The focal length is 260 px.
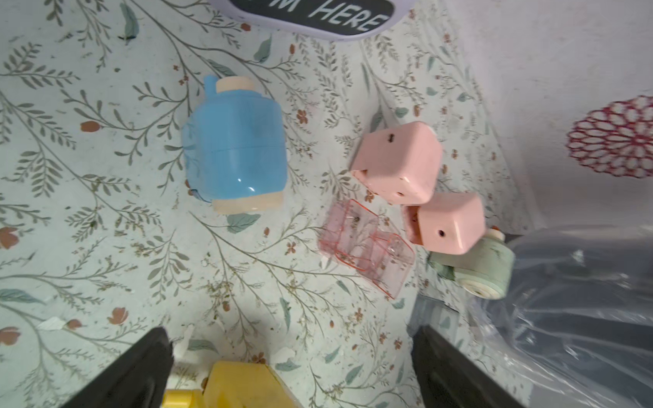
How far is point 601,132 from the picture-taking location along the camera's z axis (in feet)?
1.667

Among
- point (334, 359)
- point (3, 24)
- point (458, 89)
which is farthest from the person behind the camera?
point (458, 89)

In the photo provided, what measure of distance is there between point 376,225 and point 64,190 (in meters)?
0.300

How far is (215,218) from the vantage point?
21.4cm

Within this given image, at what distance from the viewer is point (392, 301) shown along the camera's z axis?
0.359 metres

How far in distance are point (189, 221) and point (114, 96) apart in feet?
0.330

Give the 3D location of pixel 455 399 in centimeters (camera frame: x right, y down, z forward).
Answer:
(3.5, 5.0, 7.7)

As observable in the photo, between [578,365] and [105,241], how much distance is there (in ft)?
1.785

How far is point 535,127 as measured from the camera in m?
0.552

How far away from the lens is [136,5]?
0.174m

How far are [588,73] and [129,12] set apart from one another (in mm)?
627

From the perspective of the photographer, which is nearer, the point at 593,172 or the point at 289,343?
the point at 289,343

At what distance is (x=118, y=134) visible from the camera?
17.0cm

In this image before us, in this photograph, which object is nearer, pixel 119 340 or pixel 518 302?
pixel 119 340

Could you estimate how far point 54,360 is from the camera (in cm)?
15.4

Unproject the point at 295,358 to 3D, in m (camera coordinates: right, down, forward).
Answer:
(-0.034, 0.148, 0.268)

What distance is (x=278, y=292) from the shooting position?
25.4 centimetres

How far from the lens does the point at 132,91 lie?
174 millimetres

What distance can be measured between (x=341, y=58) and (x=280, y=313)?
0.268 metres

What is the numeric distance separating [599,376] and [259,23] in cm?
54.4

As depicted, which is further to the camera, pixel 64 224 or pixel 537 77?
pixel 537 77

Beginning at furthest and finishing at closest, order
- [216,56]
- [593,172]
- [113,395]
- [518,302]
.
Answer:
1. [593,172]
2. [518,302]
3. [216,56]
4. [113,395]

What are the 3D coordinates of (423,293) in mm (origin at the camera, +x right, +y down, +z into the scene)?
(139, 123, 402)
